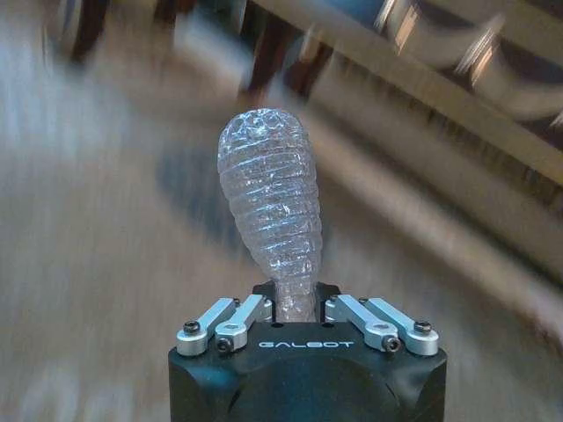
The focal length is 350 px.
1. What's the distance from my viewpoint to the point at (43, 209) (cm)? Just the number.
33.1
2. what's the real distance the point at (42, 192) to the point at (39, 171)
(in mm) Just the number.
37
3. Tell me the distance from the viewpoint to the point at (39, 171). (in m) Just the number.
0.365
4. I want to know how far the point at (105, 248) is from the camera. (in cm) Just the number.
33.6
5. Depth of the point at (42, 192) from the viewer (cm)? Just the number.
34.3
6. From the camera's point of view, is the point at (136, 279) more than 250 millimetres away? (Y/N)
Y
